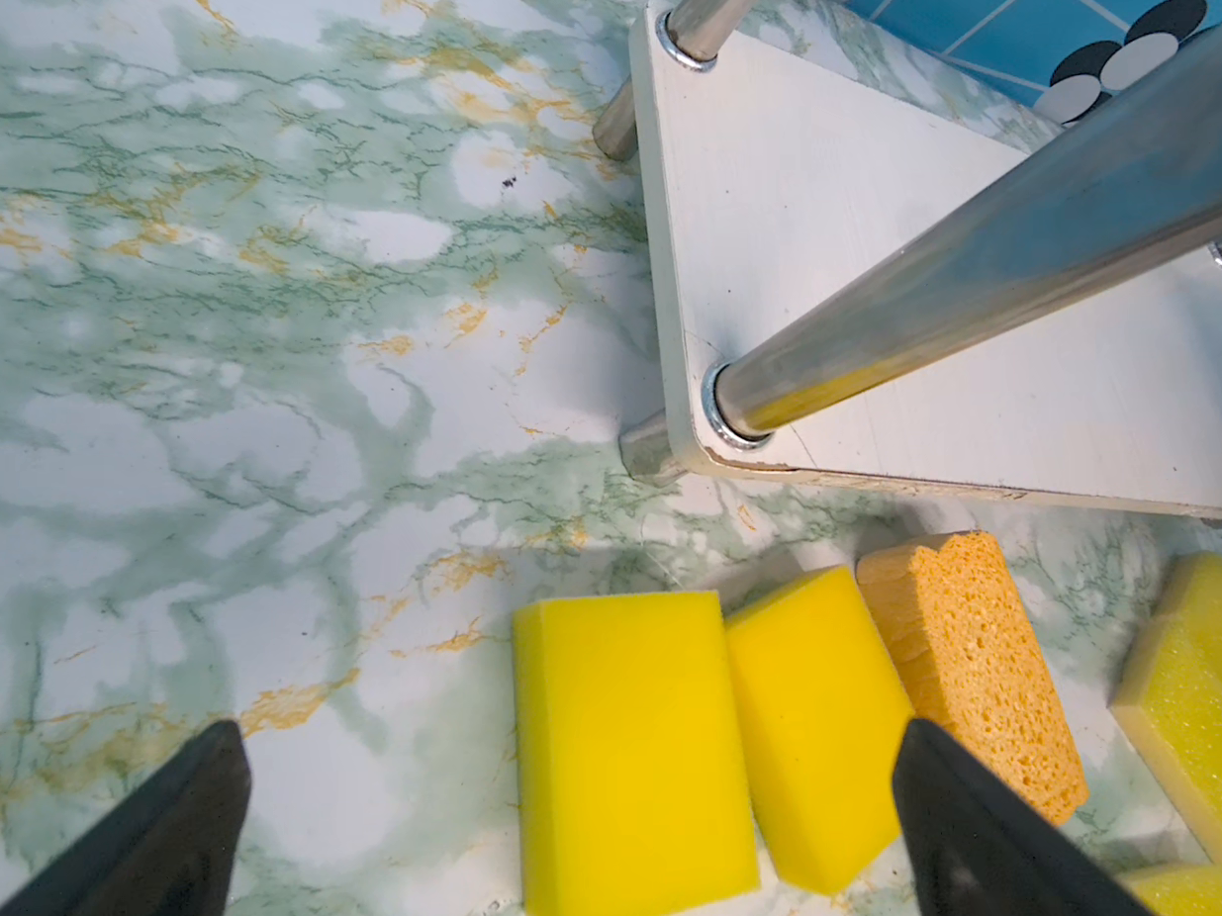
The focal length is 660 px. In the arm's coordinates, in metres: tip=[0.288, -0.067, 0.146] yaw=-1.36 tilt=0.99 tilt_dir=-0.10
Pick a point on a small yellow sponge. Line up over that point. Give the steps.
Small yellow sponge: pixel (635, 808)
Spot straight below the gripper: (373, 740)
Offset right in the image ≈ 0.076 m
Offset up in the image ≈ -0.018 m
Image right, in the arm's axes = (cos(yaw), sin(yaw)) = (cos(-1.36), sin(-1.36)) = (0.209, -0.978)
Image up, in the arm's axes = (-sin(yaw), cos(yaw)) = (0.978, 0.209)
Move = offset right × image right + offset up × image up = 0.076 × (0.209, -0.978) + (-0.018) × (0.978, 0.209) = (-0.002, -0.078) m
New position = tip + move = (0.288, -0.067) + (-0.002, -0.078) = (0.286, -0.145) m
Length of the move = √((-0.002)² + (-0.078)²) = 0.078 m
Already lined up (within 0.02 m)? 0.078 ≥ 0.02, so no
